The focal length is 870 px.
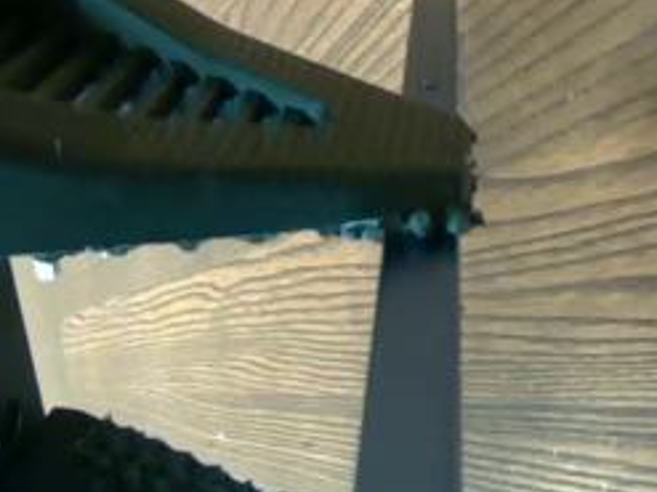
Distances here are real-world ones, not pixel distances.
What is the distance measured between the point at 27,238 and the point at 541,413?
0.205 metres

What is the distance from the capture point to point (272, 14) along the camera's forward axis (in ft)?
1.298

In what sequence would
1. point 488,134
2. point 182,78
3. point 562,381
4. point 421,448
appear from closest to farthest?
point 421,448
point 182,78
point 562,381
point 488,134

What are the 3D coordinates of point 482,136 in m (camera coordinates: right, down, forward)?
(0.049, -0.034, 0.269)

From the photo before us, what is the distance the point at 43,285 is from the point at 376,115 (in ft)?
2.998

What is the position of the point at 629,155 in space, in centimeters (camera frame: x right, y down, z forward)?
(7.8, -2.3, 21.6)

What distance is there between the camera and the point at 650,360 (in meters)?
0.215

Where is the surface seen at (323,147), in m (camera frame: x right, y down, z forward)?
(0.000, -0.009, 0.085)

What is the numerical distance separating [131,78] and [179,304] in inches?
18.37

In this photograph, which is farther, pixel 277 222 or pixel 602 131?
pixel 602 131

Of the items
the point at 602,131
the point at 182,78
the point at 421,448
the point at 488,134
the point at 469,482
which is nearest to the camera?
the point at 421,448

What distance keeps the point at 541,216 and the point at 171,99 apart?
0.566 ft

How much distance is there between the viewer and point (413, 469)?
2.73 inches

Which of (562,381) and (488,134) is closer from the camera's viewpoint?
(562,381)

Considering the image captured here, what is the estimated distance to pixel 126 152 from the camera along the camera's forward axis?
3.04 inches

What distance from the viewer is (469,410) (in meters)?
0.288

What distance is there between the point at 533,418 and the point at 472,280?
0.050 meters

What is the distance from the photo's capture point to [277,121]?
93 mm

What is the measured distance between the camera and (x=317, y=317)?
1.254ft

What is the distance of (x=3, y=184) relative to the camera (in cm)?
7.5

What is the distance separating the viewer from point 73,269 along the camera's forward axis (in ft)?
2.674

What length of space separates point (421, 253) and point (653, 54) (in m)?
0.145
